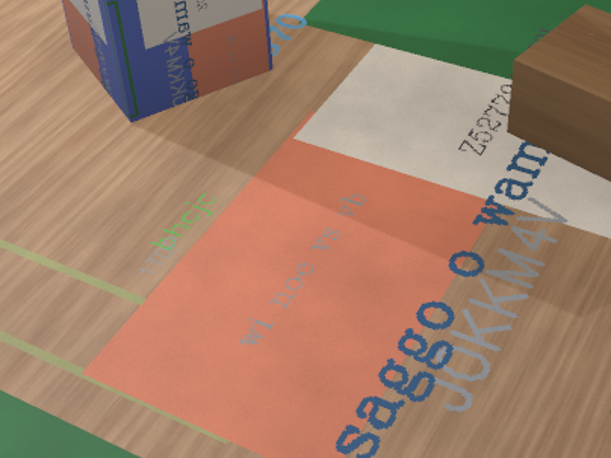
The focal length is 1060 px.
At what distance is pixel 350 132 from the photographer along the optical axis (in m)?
0.454

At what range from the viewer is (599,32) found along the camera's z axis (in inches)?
16.96

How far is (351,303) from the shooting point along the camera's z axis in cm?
38.3

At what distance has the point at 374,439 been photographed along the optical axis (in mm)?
341

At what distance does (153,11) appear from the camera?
0.437 metres

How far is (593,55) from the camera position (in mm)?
419

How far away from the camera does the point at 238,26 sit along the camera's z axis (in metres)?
0.464

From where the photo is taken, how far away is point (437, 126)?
45.5 centimetres
